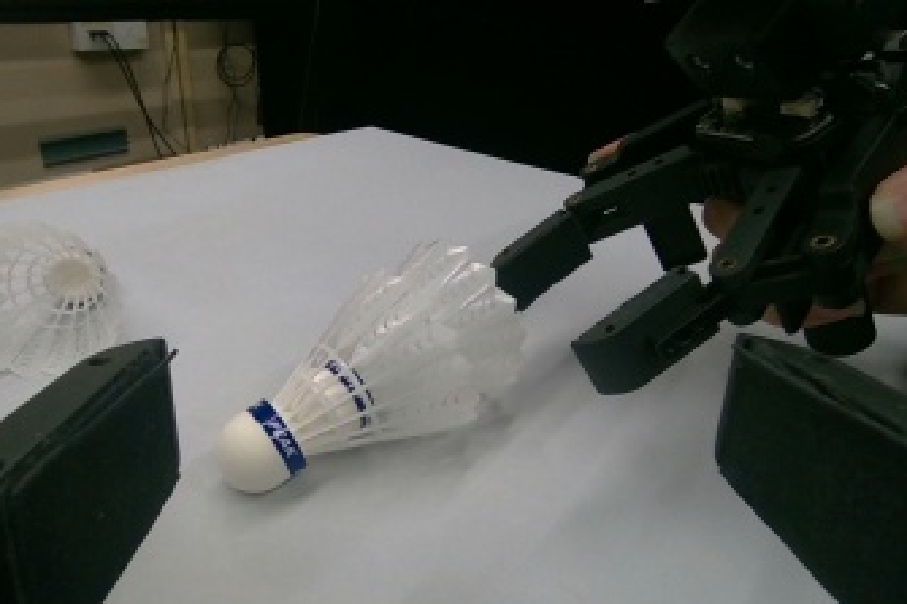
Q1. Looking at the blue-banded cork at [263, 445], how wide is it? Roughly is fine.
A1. Around 1 inch across.

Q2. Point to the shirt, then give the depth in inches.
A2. I can't find the shirt in this picture.

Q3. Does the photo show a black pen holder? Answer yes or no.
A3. no

